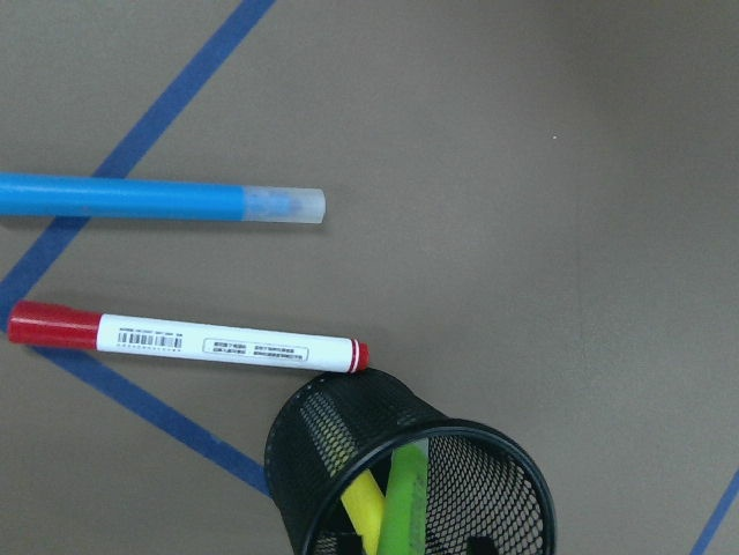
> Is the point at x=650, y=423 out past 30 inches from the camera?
No
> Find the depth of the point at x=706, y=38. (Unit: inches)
12.4 inches
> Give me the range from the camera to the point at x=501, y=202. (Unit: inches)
10.9 inches
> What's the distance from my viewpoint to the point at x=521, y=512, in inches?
7.6 inches
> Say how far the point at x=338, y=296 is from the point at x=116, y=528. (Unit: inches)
5.4 inches
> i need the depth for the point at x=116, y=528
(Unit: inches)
8.8 inches
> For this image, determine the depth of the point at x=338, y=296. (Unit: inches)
9.9 inches
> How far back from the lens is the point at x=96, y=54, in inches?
8.4 inches
